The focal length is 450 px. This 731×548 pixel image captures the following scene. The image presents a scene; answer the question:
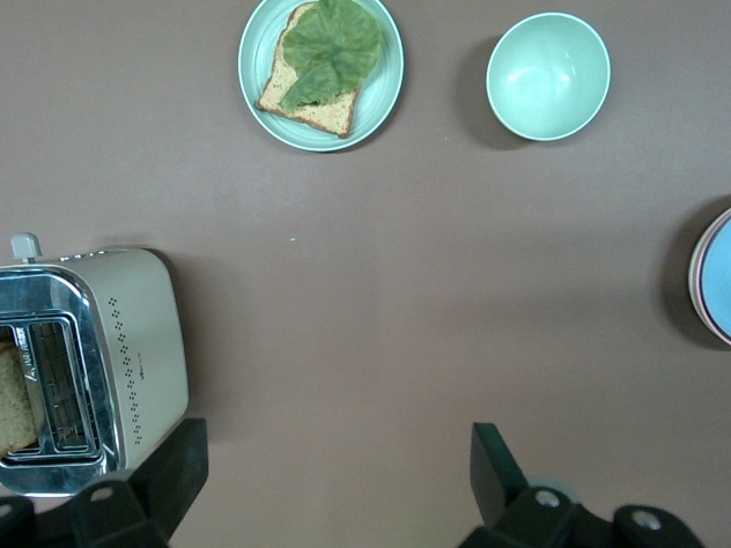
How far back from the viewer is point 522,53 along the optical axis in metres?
0.52

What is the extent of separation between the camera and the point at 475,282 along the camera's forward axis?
583mm

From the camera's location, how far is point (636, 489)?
2.004 ft

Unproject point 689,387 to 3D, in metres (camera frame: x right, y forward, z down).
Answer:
(0.430, 0.584, 0.151)

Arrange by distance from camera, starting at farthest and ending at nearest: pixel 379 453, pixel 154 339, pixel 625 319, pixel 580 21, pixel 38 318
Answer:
1. pixel 379 453
2. pixel 625 319
3. pixel 154 339
4. pixel 580 21
5. pixel 38 318

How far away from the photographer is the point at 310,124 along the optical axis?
1.796 feet

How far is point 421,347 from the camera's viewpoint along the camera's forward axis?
601 millimetres

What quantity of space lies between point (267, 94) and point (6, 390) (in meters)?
0.42

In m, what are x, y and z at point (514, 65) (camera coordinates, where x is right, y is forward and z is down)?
(0.174, 0.522, -0.244)

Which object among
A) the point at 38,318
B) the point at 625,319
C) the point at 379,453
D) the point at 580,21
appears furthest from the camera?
the point at 379,453

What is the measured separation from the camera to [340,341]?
0.61 metres

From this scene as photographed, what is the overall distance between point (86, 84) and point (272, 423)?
0.51 meters

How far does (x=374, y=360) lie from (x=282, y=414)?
0.15 m

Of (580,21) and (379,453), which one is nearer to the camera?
(580,21)

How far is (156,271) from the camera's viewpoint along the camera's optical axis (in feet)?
1.89

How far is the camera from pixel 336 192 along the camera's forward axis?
0.58 meters

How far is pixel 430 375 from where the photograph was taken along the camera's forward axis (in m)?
0.61

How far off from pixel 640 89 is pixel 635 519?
58.5cm

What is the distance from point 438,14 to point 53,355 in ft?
1.89

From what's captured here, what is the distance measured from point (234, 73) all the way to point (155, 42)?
0.11 meters

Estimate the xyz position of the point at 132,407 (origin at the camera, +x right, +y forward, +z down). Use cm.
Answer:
(-25.5, 48.7, 14.6)

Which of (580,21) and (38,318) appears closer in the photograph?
(38,318)
